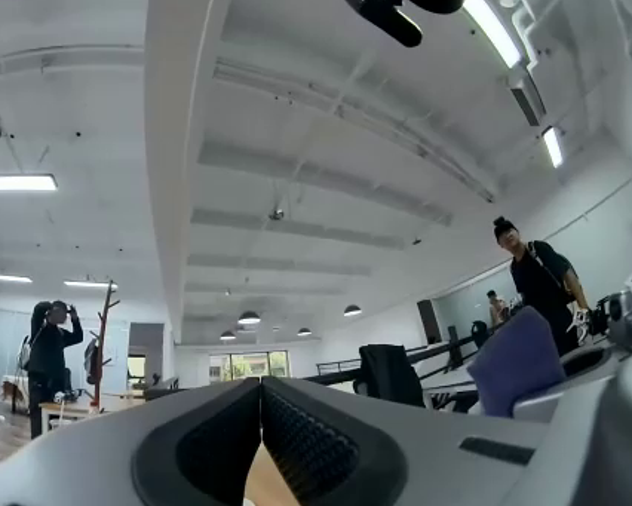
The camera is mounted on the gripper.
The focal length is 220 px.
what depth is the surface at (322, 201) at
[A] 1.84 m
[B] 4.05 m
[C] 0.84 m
[B] 4.05 m
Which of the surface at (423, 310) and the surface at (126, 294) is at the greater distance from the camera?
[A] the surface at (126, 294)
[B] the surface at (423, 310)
[B] the surface at (423, 310)
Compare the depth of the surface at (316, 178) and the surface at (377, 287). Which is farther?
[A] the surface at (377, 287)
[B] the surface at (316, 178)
[A] the surface at (377, 287)
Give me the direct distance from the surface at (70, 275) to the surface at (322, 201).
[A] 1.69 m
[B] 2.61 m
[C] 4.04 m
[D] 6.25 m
[D] 6.25 m
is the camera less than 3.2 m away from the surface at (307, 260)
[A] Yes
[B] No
[B] No
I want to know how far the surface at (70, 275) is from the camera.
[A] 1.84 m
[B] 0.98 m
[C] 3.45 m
[C] 3.45 m
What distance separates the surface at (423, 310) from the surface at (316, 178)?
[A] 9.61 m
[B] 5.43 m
[B] 5.43 m
